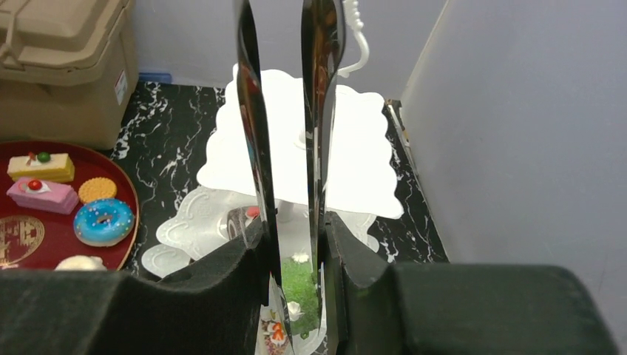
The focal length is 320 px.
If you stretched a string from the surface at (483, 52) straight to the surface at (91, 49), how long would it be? About 56.1 cm.
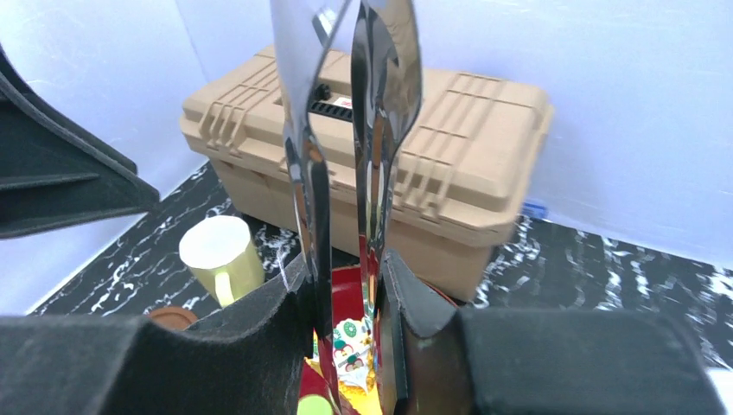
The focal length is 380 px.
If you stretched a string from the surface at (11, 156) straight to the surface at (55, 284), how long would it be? About 56.7 cm.
